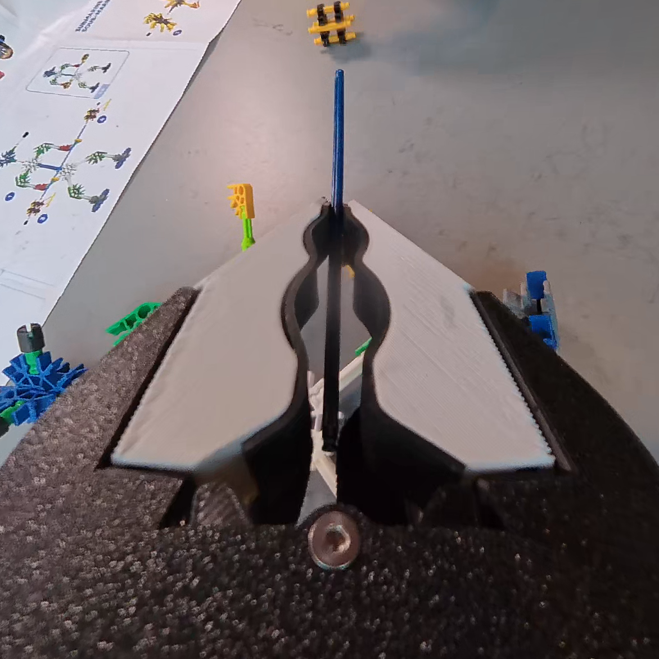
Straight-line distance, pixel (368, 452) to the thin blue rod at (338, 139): 10.4 centimetres.
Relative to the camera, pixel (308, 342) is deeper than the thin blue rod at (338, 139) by 5.8 centimetres.
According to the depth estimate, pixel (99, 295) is 23.9 centimetres from the camera.
